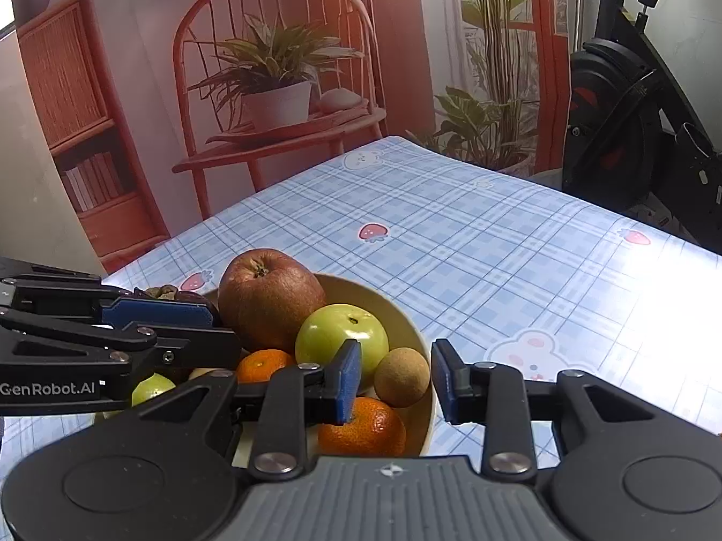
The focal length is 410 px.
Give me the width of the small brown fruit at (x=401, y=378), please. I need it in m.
0.024 metres

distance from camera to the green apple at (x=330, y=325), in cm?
18.6 centimetres

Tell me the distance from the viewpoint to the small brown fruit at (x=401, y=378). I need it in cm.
16.9 centimetres

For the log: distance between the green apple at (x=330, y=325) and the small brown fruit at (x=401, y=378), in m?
0.042 metres

